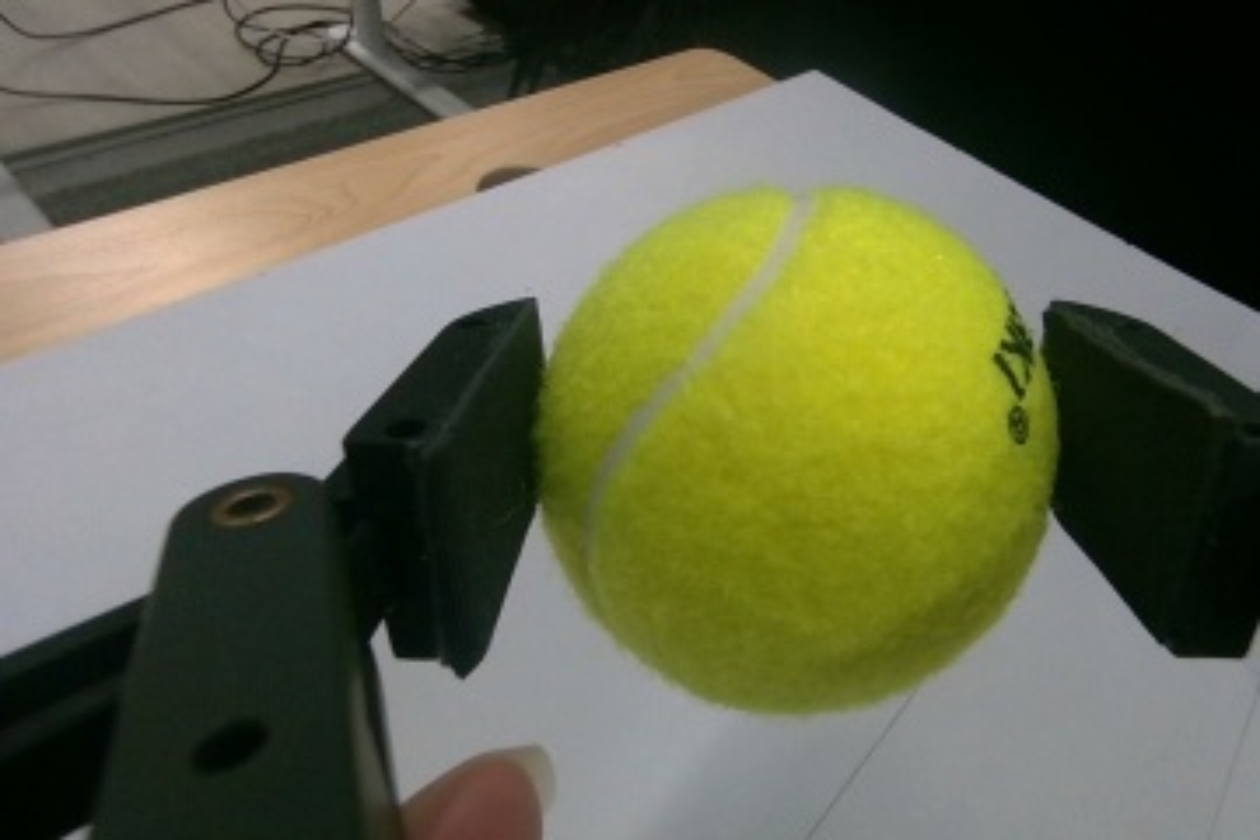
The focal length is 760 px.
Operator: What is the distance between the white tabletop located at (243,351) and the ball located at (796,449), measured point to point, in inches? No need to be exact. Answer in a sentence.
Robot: A string stretched from the white tabletop to the ball would measure 11 inches.
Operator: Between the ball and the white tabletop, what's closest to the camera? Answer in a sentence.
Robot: Of the white tabletop and the ball, the one nearer the lens is the ball.
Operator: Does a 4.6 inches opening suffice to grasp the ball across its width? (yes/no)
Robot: Yes.
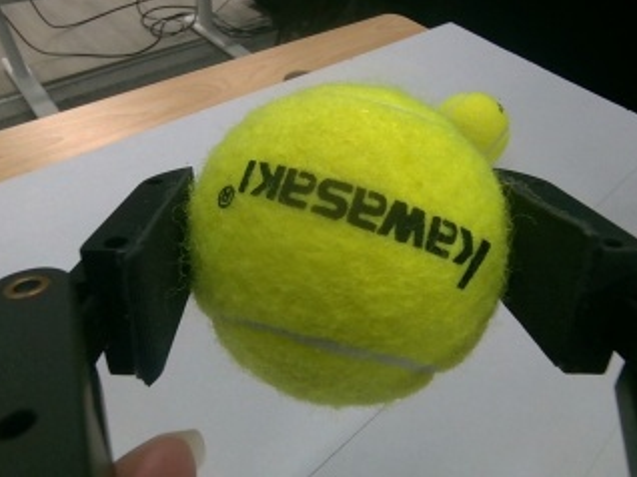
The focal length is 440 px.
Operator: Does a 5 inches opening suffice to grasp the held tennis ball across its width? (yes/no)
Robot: Yes.
